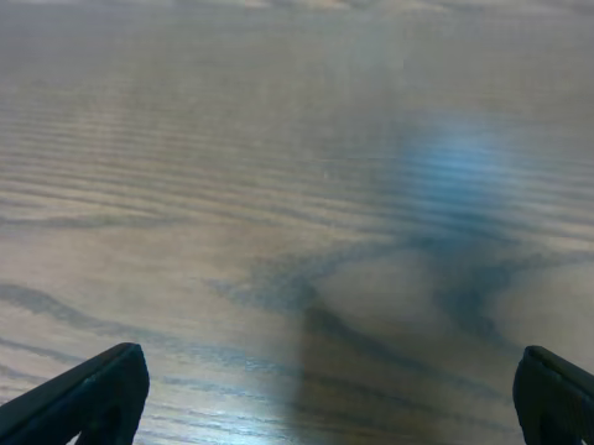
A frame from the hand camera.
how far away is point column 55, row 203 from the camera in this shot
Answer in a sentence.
The depth is 25.8 cm.
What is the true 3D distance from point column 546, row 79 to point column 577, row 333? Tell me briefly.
About 16.0 cm, straight-line.
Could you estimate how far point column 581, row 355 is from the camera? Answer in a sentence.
The camera is 18.1 cm from point column 581, row 355.
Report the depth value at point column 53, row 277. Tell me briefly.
23.8 cm.
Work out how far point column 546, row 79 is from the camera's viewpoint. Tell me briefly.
Looks like 24.5 cm.
